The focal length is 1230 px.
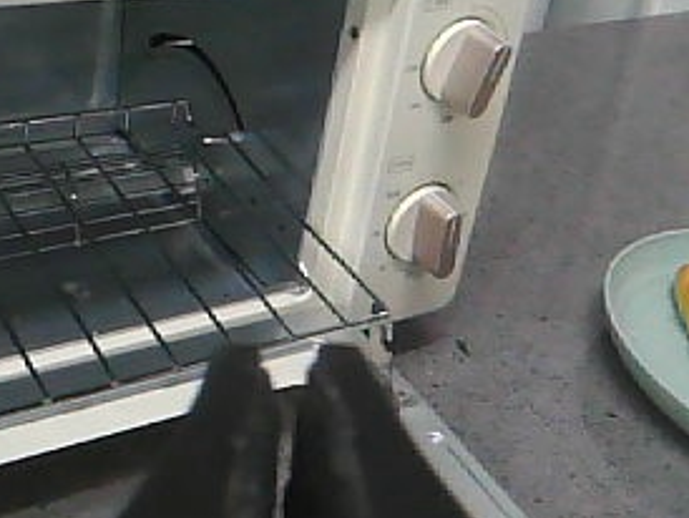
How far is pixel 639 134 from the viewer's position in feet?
2.587

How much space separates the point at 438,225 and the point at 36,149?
8.45 inches

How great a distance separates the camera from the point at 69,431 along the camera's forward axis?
436 millimetres

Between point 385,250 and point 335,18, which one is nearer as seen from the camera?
point 335,18

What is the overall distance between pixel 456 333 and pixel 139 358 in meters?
0.164

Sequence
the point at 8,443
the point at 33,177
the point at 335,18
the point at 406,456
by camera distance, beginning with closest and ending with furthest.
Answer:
the point at 406,456 → the point at 8,443 → the point at 335,18 → the point at 33,177

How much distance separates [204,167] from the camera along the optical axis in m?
0.588

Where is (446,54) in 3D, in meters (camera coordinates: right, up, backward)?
(0.039, 0.078, -0.467)

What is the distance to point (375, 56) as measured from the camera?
0.463 metres

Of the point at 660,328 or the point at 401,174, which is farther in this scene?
the point at 660,328

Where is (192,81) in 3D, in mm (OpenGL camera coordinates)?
(-72, 83, -577)

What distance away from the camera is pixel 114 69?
24.58 inches

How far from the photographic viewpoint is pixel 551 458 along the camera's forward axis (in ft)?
1.692

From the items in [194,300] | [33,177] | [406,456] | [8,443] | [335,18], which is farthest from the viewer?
[33,177]

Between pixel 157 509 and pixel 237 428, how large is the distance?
0.014 m

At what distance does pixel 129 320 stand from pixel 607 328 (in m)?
0.234

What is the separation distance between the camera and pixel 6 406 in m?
0.437

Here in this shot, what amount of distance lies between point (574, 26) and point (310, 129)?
475 mm

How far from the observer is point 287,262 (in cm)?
53.5

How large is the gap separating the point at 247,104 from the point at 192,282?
83 mm

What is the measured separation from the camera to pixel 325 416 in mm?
98

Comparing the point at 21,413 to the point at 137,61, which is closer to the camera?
the point at 21,413

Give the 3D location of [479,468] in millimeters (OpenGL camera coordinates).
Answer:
(49, -75, -468)
